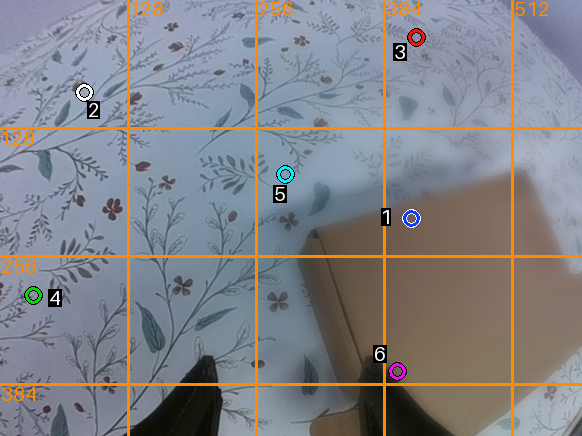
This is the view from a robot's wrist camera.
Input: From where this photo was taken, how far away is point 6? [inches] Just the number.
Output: 5.1
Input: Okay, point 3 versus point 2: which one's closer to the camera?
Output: point 2
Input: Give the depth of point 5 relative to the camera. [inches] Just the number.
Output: 8.8
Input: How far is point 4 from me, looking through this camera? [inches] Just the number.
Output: 6.7
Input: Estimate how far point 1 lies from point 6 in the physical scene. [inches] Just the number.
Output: 3.2
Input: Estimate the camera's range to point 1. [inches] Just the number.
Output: 6.3
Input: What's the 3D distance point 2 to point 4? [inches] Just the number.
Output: 7.5
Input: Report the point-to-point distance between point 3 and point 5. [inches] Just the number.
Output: 10.0
